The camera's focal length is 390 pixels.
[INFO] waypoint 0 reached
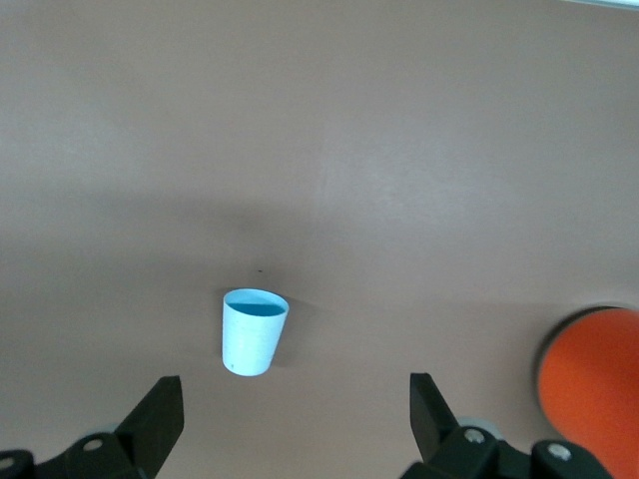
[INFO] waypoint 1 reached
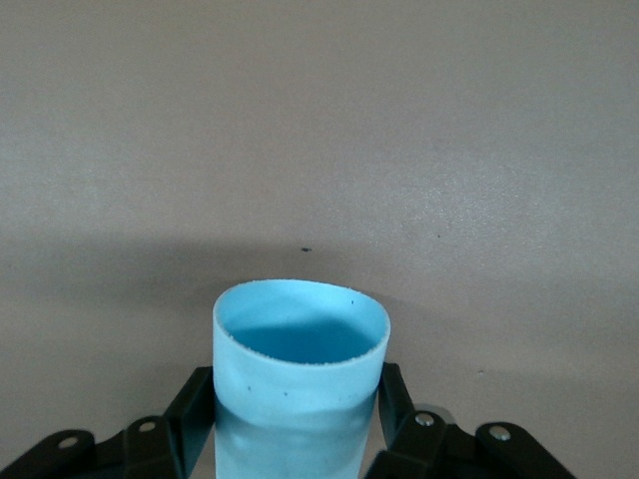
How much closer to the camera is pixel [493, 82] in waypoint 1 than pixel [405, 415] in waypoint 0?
12.5 in
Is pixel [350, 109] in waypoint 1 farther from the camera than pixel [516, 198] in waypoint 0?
no
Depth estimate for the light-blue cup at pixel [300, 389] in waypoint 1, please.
4.8 in
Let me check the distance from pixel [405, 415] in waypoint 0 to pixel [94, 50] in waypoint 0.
23.2 in
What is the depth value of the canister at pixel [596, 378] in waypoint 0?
15.5 in
